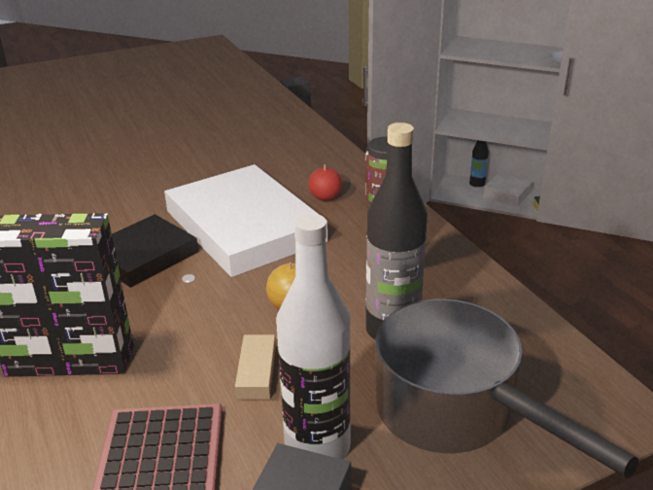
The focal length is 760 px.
Where along the depth axis is the bottle seen at [395, 234], counting from the camera?
1. 55.6 cm
2. 93.7 cm
-> 2
What's the range from the camera to the pot seen at [463, 363]?
1. 99.2 cm
2. 21.1 cm
3. 45.8 cm
-> 1
Depth of the surface at [395, 405] from the viewer?
1. 41.7 cm
2. 86.7 cm
3. 20.1 cm
-> 2
What's the extra depth of the surface at [194, 250] beyond the box seen at [256, 367]?
1. 36.4 cm
2. 25.5 cm
3. 17.8 cm
4. 12.5 cm
-> 2
